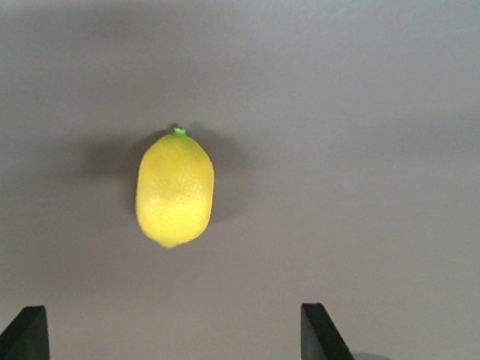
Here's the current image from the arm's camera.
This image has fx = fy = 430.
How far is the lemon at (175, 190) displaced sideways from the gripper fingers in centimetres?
Left by 0.9 cm.
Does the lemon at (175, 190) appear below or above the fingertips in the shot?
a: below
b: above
b
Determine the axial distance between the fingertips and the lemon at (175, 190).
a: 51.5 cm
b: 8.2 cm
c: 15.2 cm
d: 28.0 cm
c
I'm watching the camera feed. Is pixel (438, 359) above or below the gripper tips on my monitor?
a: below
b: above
a
